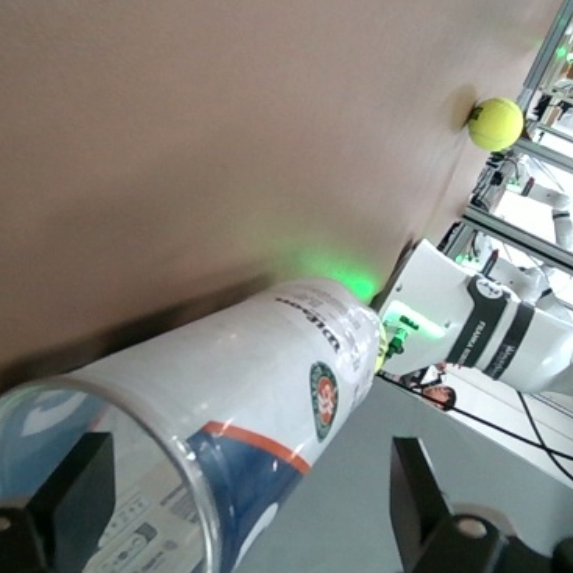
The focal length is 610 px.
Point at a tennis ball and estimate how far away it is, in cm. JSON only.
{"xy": [495, 121], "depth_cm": 75.0}
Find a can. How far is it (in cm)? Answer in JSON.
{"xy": [220, 409], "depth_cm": 16.5}
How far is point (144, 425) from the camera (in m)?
0.144
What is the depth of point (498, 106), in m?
0.752
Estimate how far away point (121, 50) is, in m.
0.140
